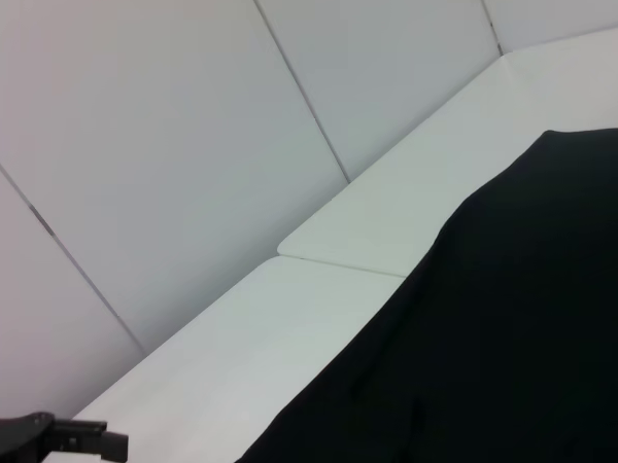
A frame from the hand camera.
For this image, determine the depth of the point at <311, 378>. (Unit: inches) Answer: Around 22.7in
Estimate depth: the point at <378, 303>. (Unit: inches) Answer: Around 24.8in
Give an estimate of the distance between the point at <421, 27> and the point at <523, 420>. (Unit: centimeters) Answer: Around 76.5cm
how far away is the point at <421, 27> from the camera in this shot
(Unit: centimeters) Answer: Around 102.0cm
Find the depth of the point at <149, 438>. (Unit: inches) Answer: Around 24.7in
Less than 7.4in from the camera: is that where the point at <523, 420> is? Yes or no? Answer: No
